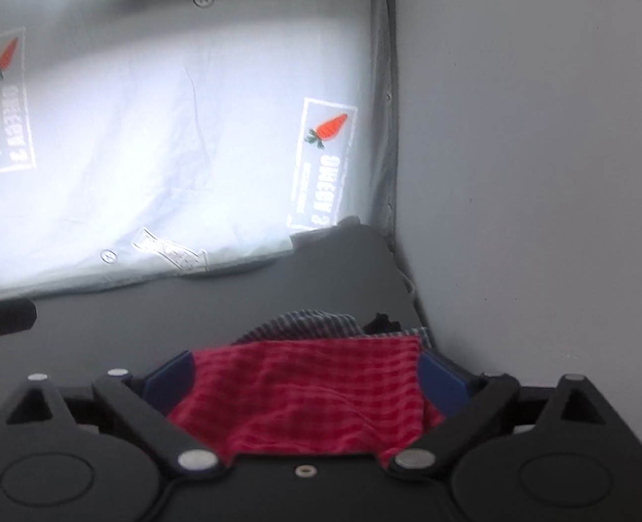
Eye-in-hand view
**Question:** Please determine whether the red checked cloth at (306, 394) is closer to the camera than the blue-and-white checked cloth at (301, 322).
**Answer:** yes

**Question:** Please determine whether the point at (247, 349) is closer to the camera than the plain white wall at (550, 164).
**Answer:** no

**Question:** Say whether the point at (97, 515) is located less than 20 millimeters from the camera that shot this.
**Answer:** no

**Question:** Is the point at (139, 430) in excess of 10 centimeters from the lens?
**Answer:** no

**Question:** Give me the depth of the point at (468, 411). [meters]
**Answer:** I'd estimate 0.072 meters.

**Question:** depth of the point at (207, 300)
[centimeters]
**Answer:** The point at (207, 300) sits about 54.4 centimeters away.

